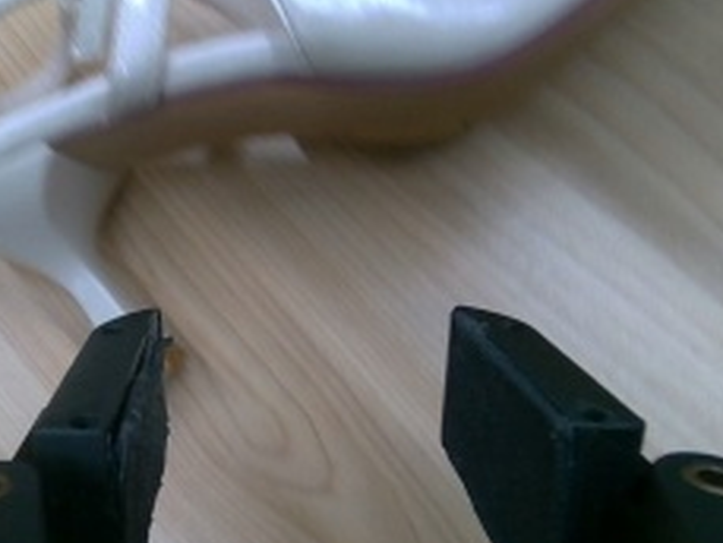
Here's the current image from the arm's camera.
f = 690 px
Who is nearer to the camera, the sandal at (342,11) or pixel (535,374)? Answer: pixel (535,374)
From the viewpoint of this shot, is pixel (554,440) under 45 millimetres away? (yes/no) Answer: no
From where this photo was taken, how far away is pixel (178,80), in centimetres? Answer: 12.8
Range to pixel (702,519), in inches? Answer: 2.6
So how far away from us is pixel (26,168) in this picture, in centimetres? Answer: 13.2
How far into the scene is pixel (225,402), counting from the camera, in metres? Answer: 0.167
